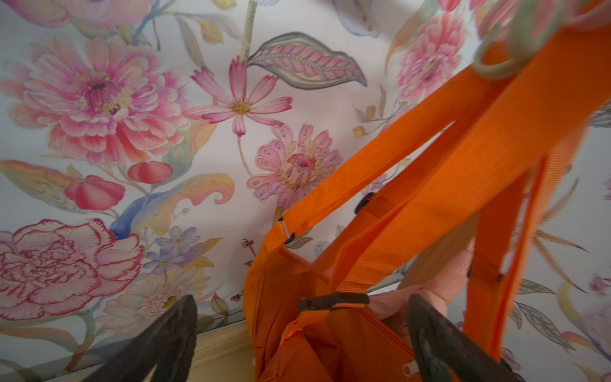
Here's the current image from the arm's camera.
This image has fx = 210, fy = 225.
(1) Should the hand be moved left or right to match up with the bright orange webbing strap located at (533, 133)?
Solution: right
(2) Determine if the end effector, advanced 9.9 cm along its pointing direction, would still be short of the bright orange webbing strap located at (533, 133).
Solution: No.
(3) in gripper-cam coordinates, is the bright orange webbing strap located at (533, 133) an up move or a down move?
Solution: up
